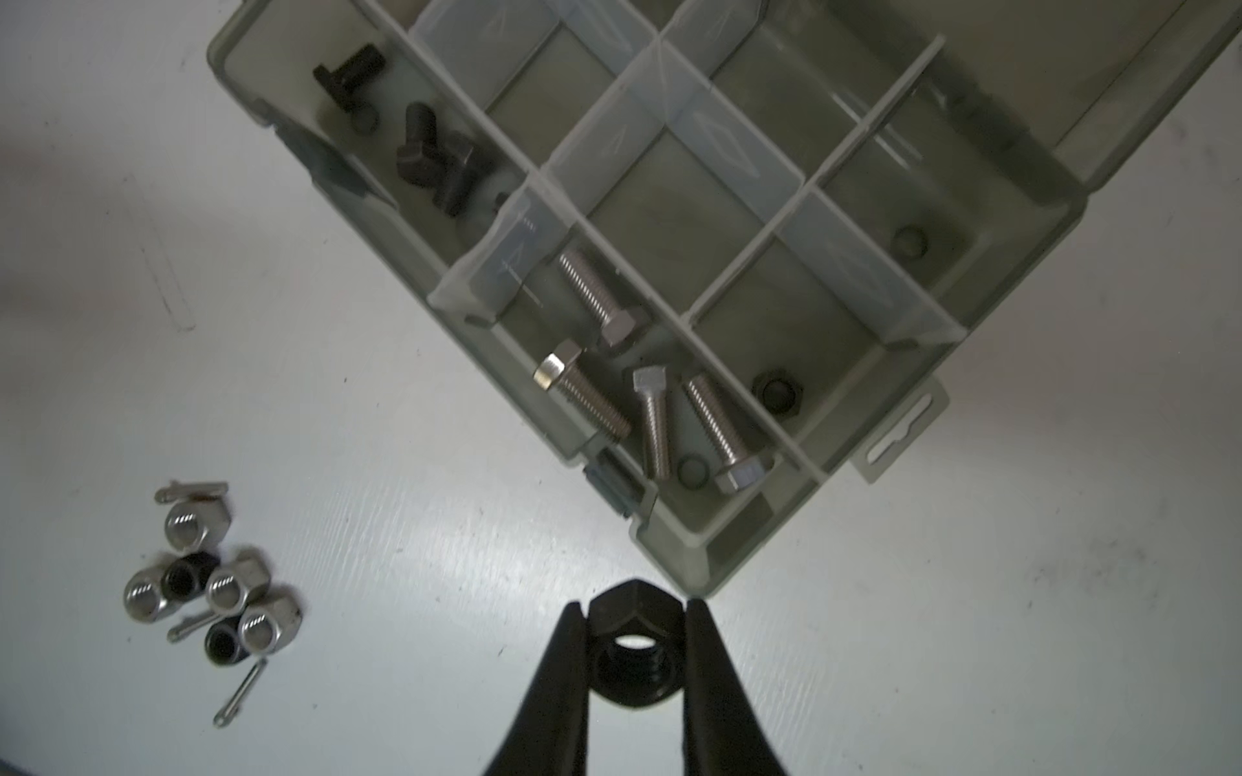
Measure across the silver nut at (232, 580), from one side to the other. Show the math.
Physical size ≈ 2.4 cm
Edge pixels: (220, 566), (250, 603)
Size in the image = √((250 - 220)² + (603 - 566)²) = 48 px
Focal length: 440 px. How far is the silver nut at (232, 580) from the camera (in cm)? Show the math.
Depth = focal length × physical size / size in the image = 440 × 2.4 / 48 = 22.0 cm
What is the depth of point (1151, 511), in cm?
19.2
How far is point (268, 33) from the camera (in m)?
0.19
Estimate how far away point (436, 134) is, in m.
0.22
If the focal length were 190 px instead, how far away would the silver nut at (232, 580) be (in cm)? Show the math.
Depth = focal length × physical size / size in the image = 190 × 2.4 / 48 = 9.5 cm
